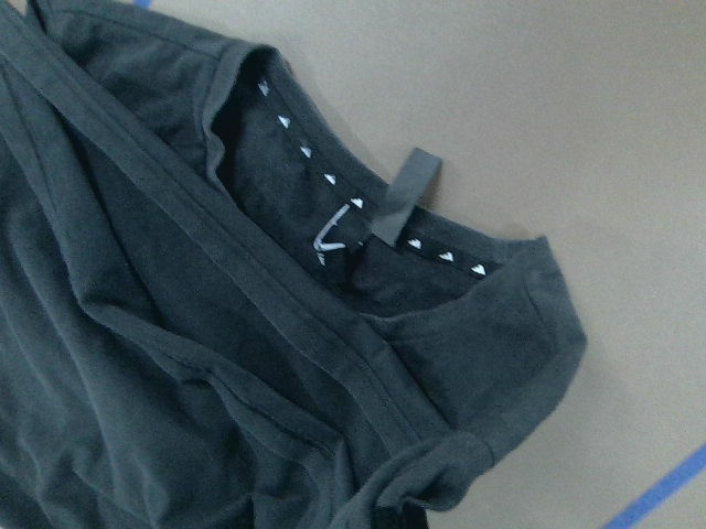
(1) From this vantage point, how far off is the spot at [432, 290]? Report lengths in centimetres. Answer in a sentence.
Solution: The depth of the spot at [432, 290] is 28 centimetres.
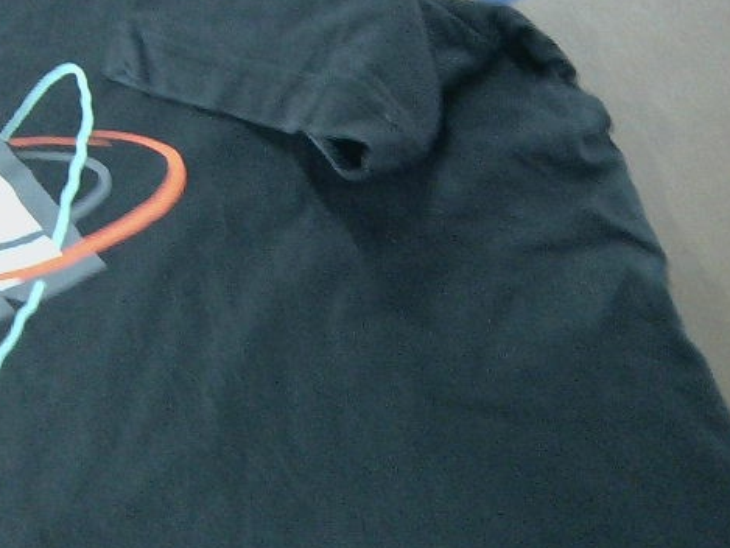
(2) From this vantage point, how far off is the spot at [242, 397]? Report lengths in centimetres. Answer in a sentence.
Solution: The depth of the spot at [242, 397] is 28 centimetres.
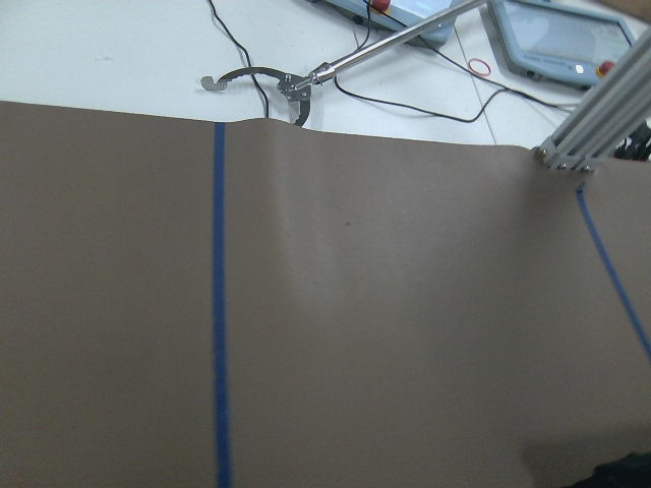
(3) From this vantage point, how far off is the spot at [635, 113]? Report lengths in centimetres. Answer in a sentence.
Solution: The depth of the spot at [635, 113] is 44 centimetres.
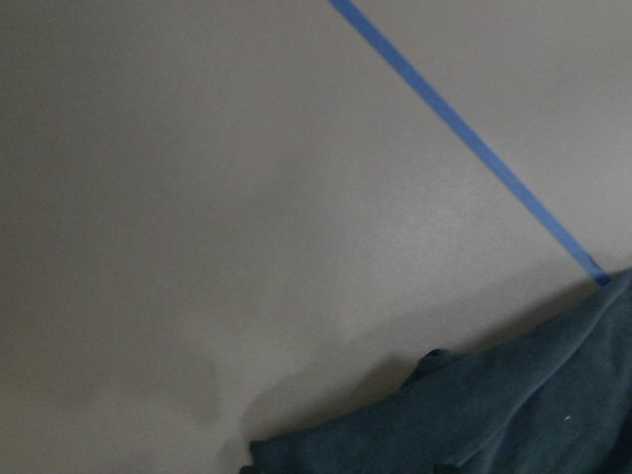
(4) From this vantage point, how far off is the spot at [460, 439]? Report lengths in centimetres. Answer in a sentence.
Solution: The depth of the spot at [460, 439] is 21 centimetres.
